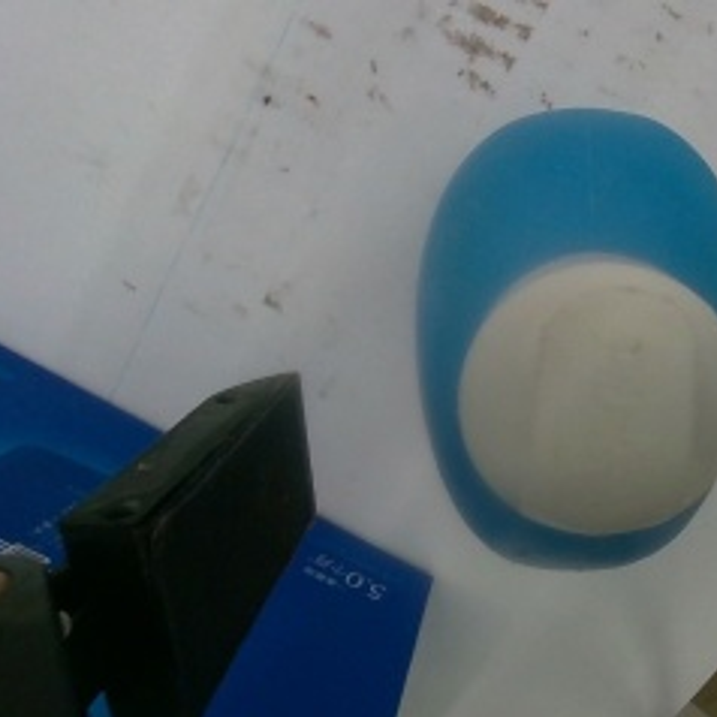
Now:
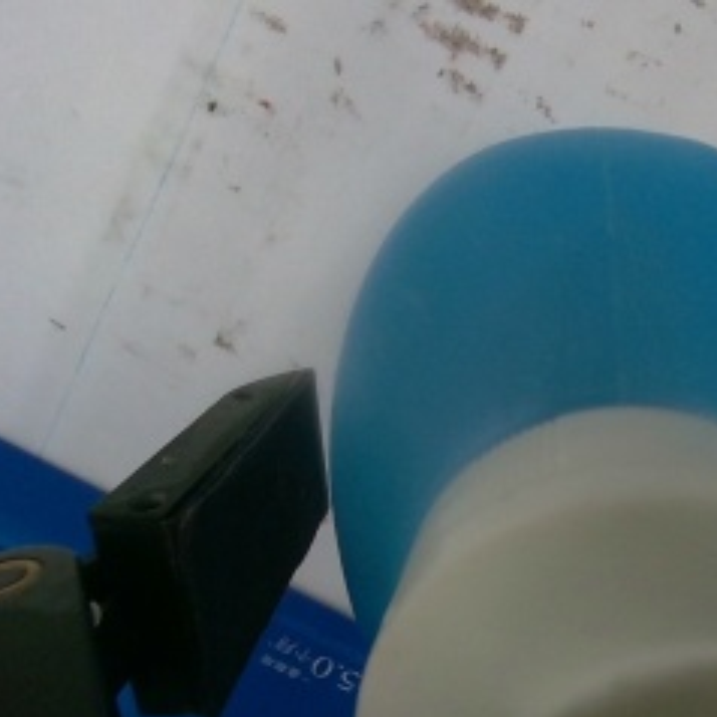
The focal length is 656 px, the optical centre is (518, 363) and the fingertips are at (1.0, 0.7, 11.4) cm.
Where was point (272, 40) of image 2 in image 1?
[319, 45]
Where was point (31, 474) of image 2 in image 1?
[104, 414]
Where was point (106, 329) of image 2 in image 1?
[171, 290]
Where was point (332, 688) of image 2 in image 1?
[363, 596]
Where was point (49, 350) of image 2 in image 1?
[121, 308]
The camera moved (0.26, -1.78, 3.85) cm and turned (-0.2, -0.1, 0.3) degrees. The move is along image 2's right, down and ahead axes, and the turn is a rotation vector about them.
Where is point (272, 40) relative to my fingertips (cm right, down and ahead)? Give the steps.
Same point in image 1: (319, 45)
Lens distortion: small
Without the rotation = (319, 45) rotated by (0.2, 0.1, -0.3) degrees = (318, 43)
Disparity in x = 318 - 272 = 46 px
Pixels from centre = 318 - 518 = -200 px
Depth = (focal length * move right - pixels from centre * move ahead) / disparity = (656 * 0.26 - (-200) * 3.85) / 46 = (170.56 - (-770)) / 46 = 940.56 / 46 = 20.4 cm
Right of the camera ~ -7.8 cm
Down from the camera ~ -10.2 cm
From the fingertips = (right, down, depth) - fingertips = (-7.8, -10.2, 20.4) - (1.0, 0.7, 11.4) = (-8.8, -10.9, 9.0) cm
Is that point where the fingertips would close? no
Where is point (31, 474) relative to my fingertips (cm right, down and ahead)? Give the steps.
Same point in image 1: (104, 414)
Lens distortion: small
Without the rotation = (104, 414) rotated by (0.2, 0.1, -0.3) degrees = (106, 414)
Disparity in x = 106 - 31 = 75 px
Pixels from centre = 106 - 518 = -412 px
Depth = (focal length * move right - pixels from centre * move ahead) / disparity = (656 * 0.26 - (-412) * 3.85) / 75 = (170.56 - (-1586.2)) / 75 = 1756.76 / 75 = 23.4 cm
Right of the camera ~ -17.5 cm
Down from the camera ~ 4.0 cm
From the fingertips = (right, down, depth) - fingertips = (-17.5, 4.0, 23.4) - (1.0, 0.7, 11.4) = (-18.5, 3.3, 12.0) cm
Is that point where the fingertips would close? no
